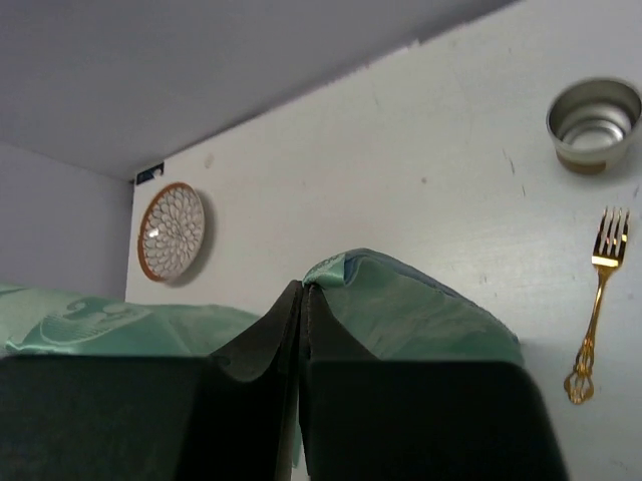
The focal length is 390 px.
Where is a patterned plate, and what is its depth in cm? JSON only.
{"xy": [170, 230], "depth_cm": 82.7}
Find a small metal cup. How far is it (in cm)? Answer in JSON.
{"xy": [594, 123], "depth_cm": 41.0}
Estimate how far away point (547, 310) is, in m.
0.428
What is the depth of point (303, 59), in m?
0.630
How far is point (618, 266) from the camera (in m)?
0.400
